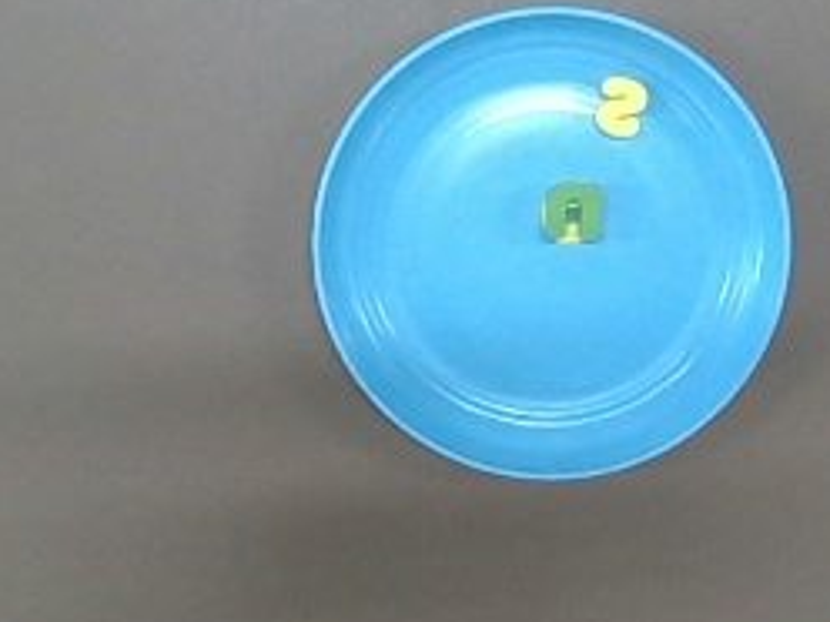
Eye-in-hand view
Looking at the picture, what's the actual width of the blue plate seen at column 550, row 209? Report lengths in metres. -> About 0.195 metres across.
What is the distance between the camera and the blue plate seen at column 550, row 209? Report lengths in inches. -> 21.7 inches or so.
